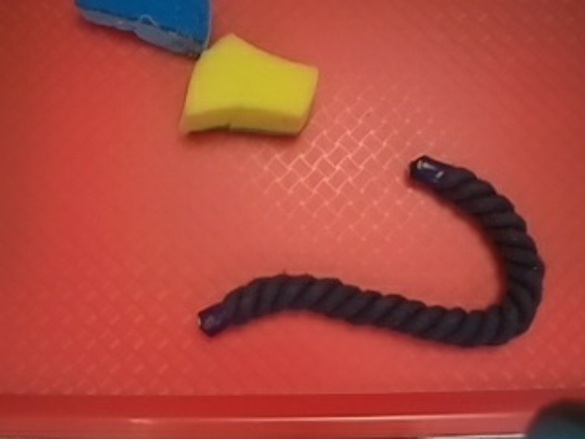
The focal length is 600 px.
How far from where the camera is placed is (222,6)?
0.304 m

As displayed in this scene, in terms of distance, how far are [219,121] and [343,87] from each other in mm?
67

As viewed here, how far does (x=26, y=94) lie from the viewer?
11.75 inches

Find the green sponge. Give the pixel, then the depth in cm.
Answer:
[248, 91], 26.2 cm

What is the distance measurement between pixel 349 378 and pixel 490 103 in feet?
0.494

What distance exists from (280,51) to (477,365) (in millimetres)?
180

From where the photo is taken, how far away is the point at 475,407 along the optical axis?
0.869 feet

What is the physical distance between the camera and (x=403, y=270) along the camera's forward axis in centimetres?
28.1

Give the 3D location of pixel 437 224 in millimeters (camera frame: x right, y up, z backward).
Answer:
(69, -2, -284)

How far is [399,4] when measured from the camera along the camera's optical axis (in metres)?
0.303

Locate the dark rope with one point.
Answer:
(466, 327)

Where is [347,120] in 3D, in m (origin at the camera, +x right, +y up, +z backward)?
(0.027, 0.048, -0.293)

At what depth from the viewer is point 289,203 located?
0.287 meters

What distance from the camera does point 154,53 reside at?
300mm

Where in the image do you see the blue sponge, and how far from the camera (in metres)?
[141, 2], 0.280 metres

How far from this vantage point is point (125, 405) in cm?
27.2

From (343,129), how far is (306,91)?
0.124 ft
